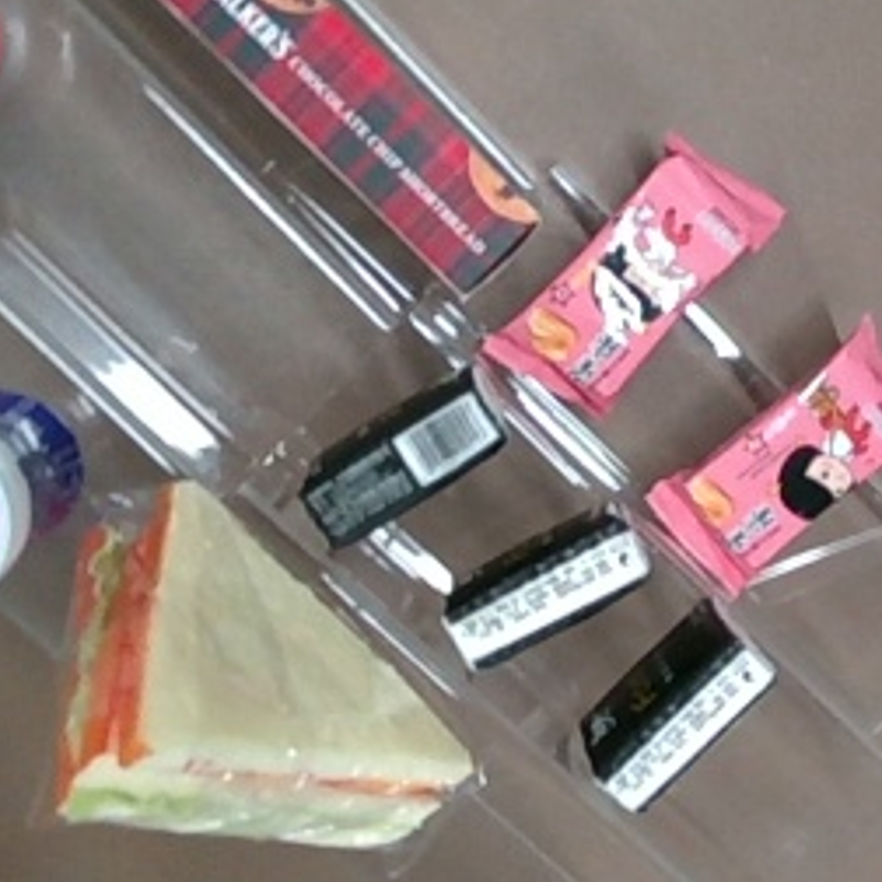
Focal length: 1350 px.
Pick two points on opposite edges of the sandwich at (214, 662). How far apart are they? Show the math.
Physical size ≈ 11.0 cm
Edges: (71, 647), (408, 683)
Size in the image = sqrt((408 - 71)^2 + (683 - 647)^2) = 339 px
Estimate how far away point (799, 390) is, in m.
0.56
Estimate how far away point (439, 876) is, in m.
0.64
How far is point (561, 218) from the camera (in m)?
0.60
